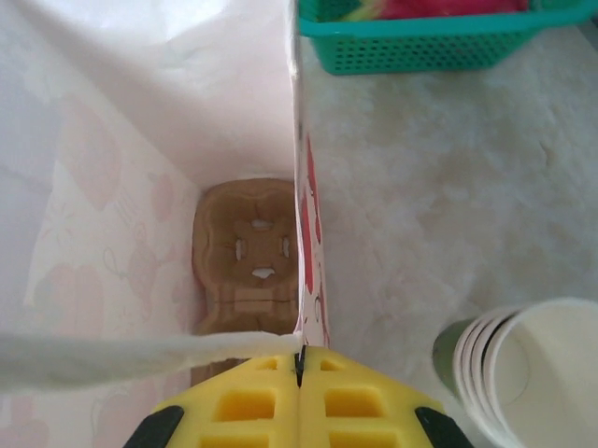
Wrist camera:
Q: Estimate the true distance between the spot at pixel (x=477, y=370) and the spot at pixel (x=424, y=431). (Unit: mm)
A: Roughly 174 millimeters.
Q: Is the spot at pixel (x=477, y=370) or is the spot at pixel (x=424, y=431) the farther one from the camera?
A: The spot at pixel (x=477, y=370).
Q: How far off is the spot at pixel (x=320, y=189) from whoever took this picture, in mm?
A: Roughly 379 millimeters.
